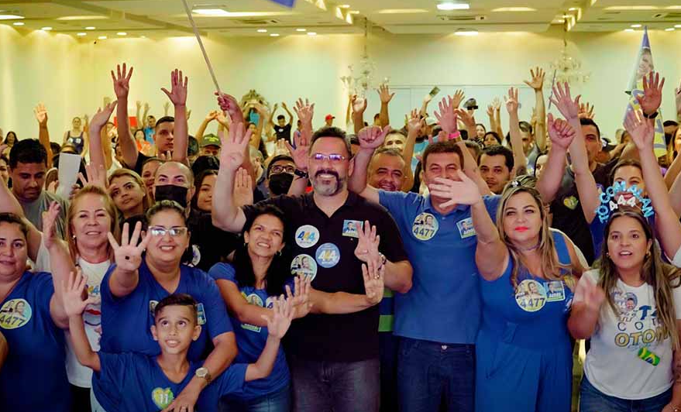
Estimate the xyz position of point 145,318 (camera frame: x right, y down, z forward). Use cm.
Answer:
(-74, 43, 309)

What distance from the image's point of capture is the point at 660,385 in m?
3.21

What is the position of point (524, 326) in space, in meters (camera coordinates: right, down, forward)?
(0.73, 0.48, 3.26)

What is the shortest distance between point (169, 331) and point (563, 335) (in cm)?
157

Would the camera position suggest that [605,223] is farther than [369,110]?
No

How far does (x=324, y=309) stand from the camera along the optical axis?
3.31m

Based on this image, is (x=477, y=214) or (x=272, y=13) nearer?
(x=477, y=214)

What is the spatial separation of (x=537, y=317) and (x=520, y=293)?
119mm

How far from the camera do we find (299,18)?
563 inches

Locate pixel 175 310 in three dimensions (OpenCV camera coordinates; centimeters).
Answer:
(-61, 39, 303)

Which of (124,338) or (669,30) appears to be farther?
(669,30)

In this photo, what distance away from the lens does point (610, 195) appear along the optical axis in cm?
361

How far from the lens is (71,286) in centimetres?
303

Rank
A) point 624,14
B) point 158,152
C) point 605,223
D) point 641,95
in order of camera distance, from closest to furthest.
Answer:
1. point 605,223
2. point 641,95
3. point 158,152
4. point 624,14

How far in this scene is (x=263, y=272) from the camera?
3.34 metres

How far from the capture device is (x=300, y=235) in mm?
3446

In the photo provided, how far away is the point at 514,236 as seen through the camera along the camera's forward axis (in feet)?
10.8

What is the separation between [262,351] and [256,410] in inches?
9.5

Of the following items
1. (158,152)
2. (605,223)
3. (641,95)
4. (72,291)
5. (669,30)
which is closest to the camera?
(72,291)

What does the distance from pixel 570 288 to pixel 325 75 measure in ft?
48.9

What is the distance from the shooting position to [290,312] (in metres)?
3.10

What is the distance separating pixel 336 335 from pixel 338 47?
49.0ft

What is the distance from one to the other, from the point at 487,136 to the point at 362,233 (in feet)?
18.6
